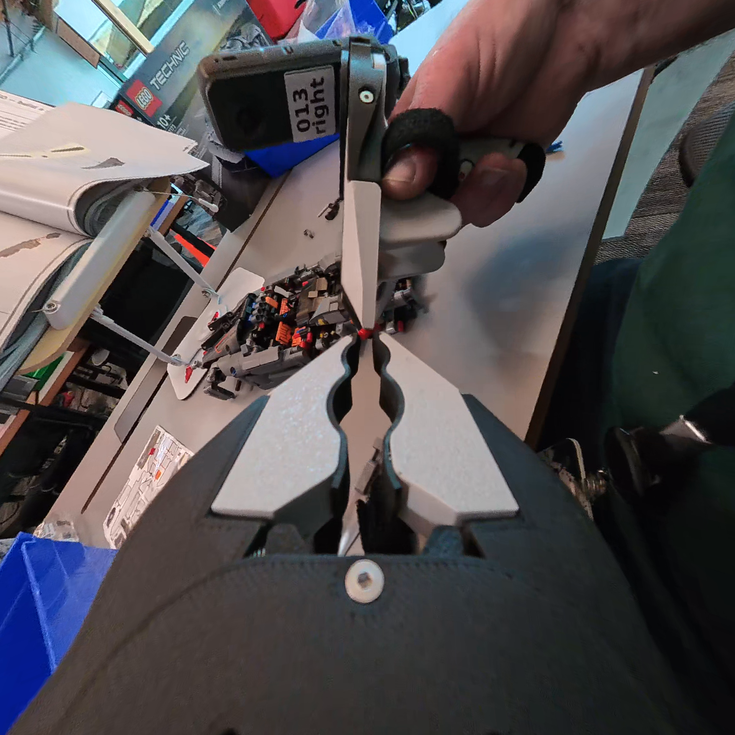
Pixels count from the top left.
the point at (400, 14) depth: 2029 millimetres
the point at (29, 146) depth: 403 millimetres
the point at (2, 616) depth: 288 millimetres
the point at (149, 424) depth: 502 millimetres
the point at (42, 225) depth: 359 millimetres
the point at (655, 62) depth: 163 millimetres
